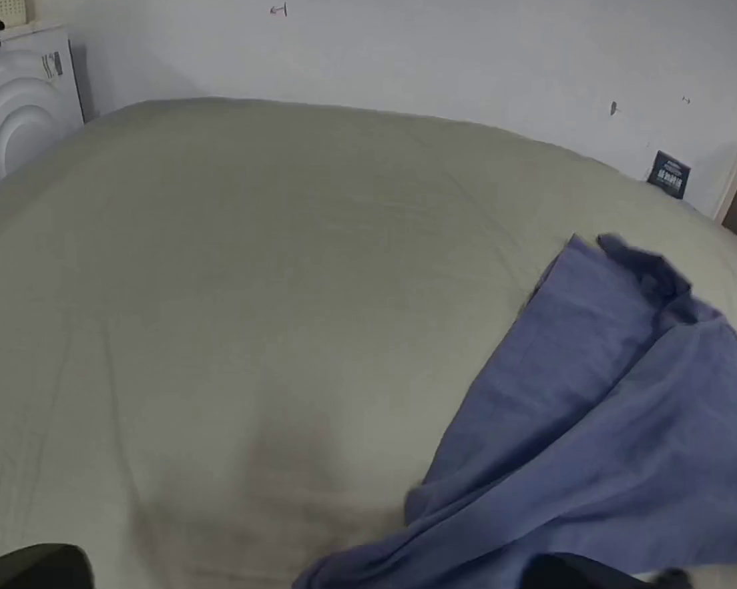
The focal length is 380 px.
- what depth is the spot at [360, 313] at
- 0.271 metres
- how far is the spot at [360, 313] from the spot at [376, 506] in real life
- 0.139 metres
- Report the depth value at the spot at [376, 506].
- 0.165 metres
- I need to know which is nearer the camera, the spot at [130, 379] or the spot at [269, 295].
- The spot at [130, 379]
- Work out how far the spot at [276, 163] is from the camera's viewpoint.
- 0.494 metres
